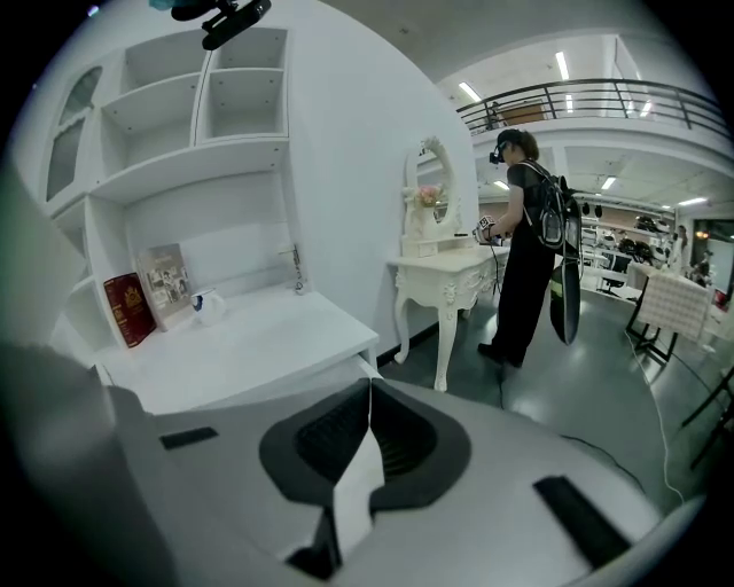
more distant of point column 299, row 222 / point column 430, row 383 = Point column 430, row 383
range to the white dressing table near column 442, row 288 = 802 millimeters
true distance the white dressing table near column 442, row 288 to point column 446, row 188 = 1006 millimeters
closer to viewer point column 446, row 188 vs point column 361, row 349 = Point column 361, row 349
point column 346, row 137 depth from viewpoint = 720 millimeters
